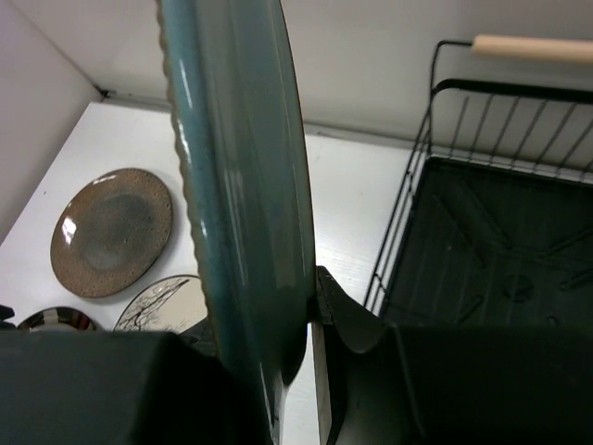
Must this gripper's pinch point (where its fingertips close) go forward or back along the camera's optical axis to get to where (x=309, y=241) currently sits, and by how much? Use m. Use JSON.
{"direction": "back", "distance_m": 0.032}

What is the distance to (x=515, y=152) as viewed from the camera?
0.462 m

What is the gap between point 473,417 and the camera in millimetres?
28

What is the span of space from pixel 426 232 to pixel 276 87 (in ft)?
1.451

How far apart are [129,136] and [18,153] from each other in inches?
8.74

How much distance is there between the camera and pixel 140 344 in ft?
0.108

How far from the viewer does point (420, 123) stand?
55.0cm

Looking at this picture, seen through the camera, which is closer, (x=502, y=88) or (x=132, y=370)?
(x=132, y=370)

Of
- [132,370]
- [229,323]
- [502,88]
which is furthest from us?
[502,88]

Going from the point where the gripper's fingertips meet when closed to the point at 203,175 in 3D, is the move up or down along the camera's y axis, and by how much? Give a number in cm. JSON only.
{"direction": "up", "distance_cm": 2.9}

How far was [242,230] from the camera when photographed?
0.070 m

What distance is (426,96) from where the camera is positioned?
1.637 ft

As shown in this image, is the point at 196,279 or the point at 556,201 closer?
the point at 556,201

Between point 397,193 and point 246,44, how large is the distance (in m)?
0.510

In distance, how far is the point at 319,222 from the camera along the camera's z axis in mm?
572

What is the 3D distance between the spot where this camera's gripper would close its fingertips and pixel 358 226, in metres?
0.417

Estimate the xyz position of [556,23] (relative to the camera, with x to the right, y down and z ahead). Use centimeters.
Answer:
(25.6, -19.2, 35.1)

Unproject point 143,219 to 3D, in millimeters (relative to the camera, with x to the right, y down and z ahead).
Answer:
(-266, -3, 645)

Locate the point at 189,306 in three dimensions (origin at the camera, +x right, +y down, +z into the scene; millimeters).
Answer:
(-158, 130, 556)

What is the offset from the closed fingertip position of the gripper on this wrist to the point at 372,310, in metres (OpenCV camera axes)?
(0.108, 0.100, 0.345)

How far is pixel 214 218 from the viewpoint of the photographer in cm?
6.4

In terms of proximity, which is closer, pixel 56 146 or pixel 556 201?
pixel 556 201

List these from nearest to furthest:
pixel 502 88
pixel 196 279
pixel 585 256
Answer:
1. pixel 502 88
2. pixel 585 256
3. pixel 196 279

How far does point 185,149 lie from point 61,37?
85.4cm

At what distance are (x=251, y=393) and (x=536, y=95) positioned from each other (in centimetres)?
43.4

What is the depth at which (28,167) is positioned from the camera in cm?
75.8

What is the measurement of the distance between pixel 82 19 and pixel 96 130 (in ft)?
0.743
